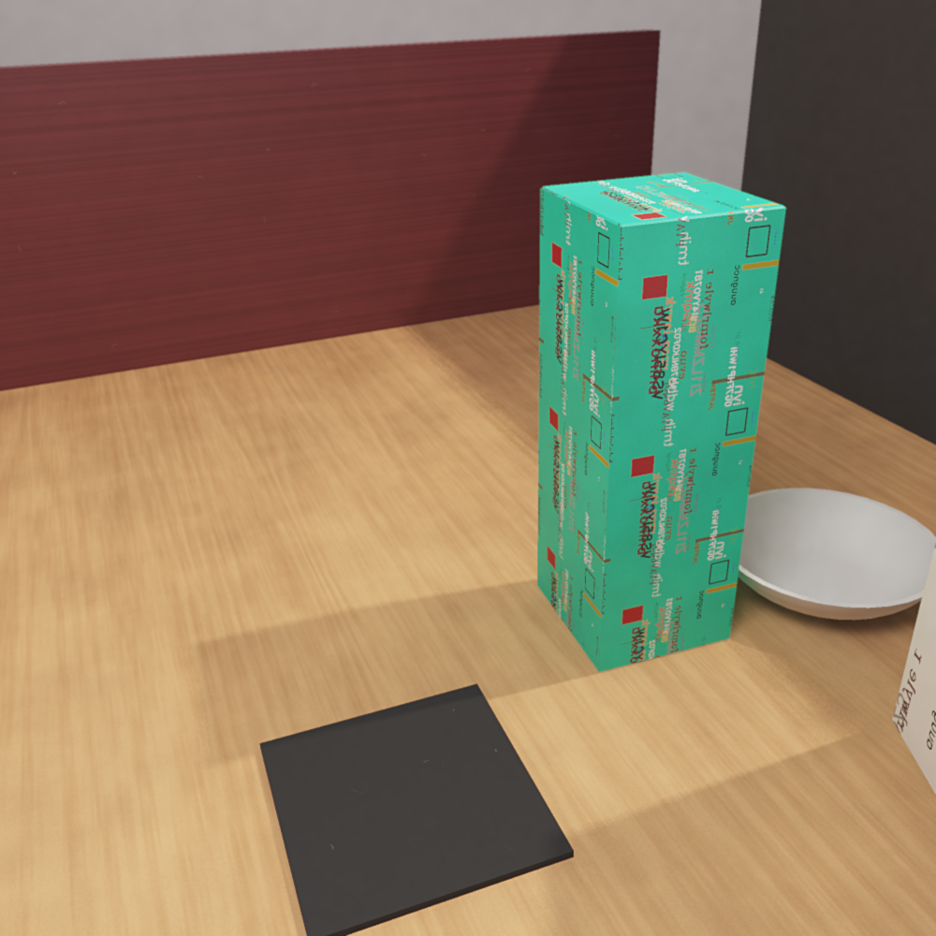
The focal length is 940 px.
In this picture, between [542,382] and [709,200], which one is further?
[542,382]

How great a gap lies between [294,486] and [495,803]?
28.7cm

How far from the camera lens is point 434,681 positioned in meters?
0.427

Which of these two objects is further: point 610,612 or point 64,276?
point 64,276

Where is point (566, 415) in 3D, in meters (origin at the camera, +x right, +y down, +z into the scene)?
(0.043, -0.023, 0.411)

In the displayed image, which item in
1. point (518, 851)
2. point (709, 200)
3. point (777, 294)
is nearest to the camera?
point (518, 851)

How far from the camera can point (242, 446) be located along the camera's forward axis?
644 millimetres

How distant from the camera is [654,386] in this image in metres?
0.368

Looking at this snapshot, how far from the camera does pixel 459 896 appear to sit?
1.075 ft

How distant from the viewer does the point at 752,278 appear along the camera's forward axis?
14.22 inches

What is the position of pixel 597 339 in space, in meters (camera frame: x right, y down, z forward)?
(0.051, -0.050, 0.368)

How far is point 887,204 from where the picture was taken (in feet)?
2.564

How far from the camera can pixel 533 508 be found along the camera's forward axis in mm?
561

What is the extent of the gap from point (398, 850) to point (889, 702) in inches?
8.71

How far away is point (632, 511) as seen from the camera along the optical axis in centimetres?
39.3

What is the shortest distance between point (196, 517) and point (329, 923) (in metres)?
0.299

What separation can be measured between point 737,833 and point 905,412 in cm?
56.8
